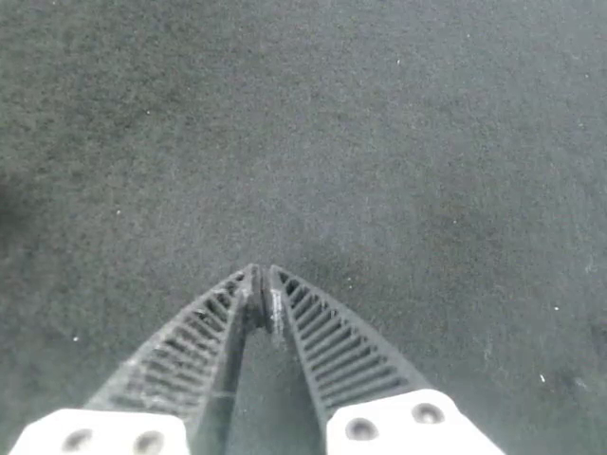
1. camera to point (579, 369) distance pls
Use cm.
18.0cm.
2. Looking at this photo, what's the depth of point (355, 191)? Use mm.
It's 187mm away.
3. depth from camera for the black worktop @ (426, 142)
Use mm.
Estimated at 203mm.
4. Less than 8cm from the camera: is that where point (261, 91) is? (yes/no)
No.
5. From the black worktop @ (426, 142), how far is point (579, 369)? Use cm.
About 11.8cm, straight-line.
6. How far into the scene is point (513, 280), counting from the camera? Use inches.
Maybe 7.4in.
